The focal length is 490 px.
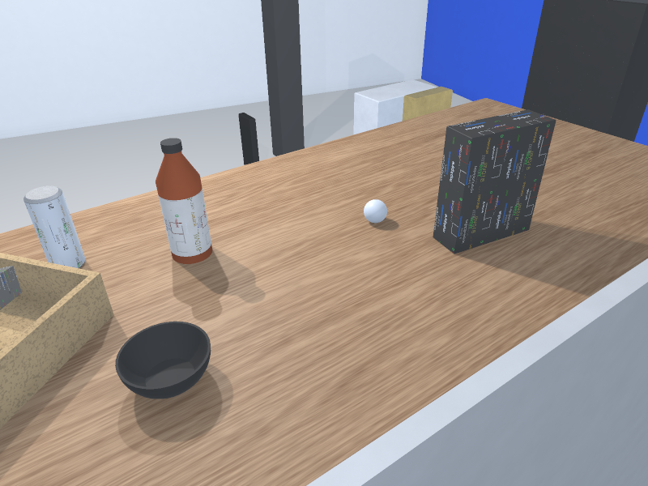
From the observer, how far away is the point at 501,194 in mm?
800

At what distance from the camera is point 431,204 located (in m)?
0.96

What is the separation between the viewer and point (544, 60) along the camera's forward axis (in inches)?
98.11

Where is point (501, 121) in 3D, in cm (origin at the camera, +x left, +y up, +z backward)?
(-27.7, 19.0, -76.8)

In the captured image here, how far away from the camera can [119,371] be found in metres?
0.56

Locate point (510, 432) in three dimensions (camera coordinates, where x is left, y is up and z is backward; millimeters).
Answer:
(-166, -168, -438)

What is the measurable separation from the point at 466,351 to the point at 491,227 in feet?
0.89

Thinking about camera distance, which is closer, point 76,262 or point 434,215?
point 76,262

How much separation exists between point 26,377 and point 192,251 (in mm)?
298

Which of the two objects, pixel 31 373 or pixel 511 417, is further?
pixel 31 373

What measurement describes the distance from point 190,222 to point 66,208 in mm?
189

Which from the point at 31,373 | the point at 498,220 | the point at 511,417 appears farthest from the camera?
the point at 498,220

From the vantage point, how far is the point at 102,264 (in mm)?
813

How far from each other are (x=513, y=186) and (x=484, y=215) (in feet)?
0.21

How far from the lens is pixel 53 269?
2.219ft

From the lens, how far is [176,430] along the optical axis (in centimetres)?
54.5

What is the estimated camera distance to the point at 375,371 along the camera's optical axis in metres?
0.61

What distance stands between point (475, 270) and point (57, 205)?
64.7 cm

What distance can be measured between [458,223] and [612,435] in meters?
0.38

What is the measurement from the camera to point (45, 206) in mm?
725

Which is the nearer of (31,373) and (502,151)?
(31,373)

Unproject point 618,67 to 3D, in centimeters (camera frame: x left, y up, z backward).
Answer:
(-132.4, 78.9, -222.0)

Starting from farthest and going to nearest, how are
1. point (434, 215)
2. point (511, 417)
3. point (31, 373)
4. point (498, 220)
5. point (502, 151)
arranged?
point (434, 215)
point (498, 220)
point (502, 151)
point (31, 373)
point (511, 417)
